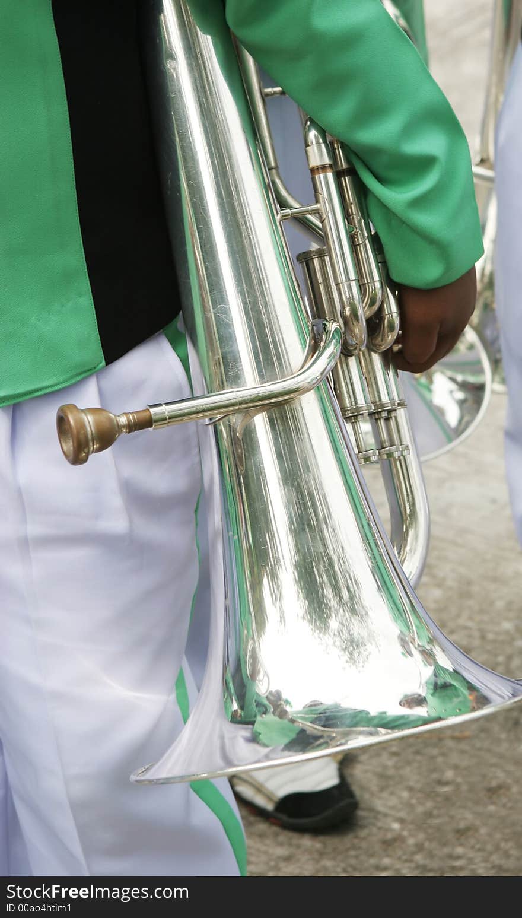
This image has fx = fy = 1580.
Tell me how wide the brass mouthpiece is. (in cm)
3

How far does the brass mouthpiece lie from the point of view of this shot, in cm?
118

